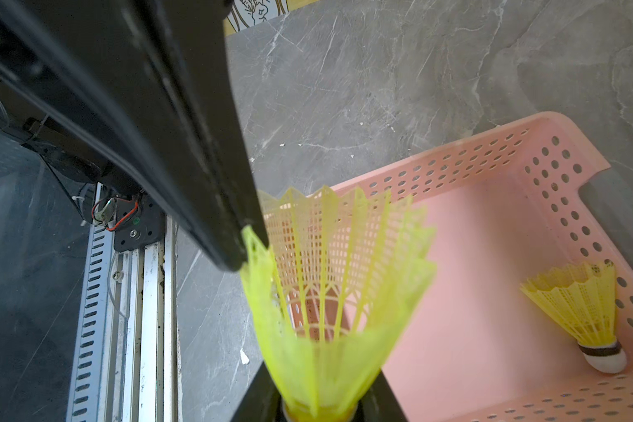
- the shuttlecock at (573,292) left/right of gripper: right
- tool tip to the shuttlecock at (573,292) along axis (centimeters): 12.6
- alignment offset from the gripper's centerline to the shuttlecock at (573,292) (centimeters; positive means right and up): [22.6, -8.5]
